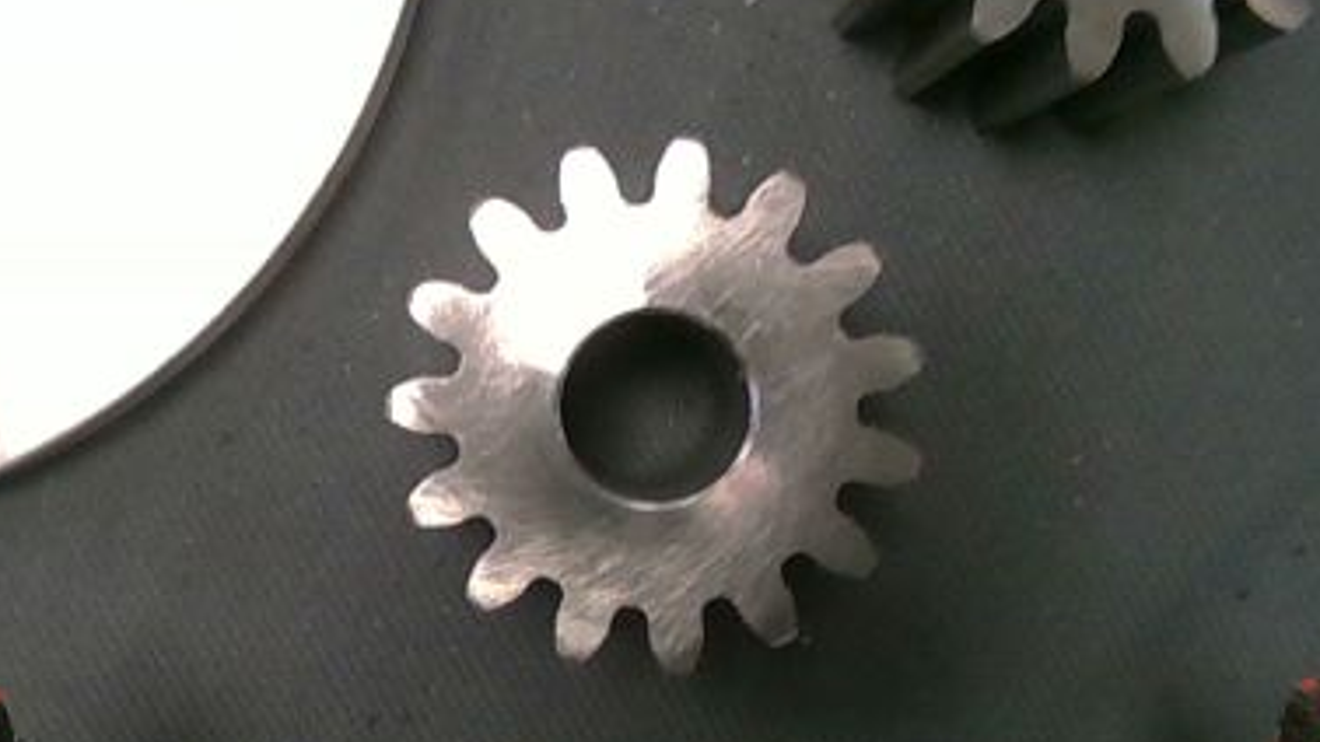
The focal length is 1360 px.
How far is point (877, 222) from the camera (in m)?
0.128
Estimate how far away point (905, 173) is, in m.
0.128
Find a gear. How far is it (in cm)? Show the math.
Pixel: (624, 260)
Opposite edges: (469, 594), (800, 263)
Size in pixels = sqrt((800 - 469)**2 + (594 - 263)**2) = 468 px
Real size ~ 3.7 cm
Distance = focal length * real size / size in pixels = 1360 * 3.7 / 468 = 10.8 cm
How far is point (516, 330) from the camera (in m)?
0.108
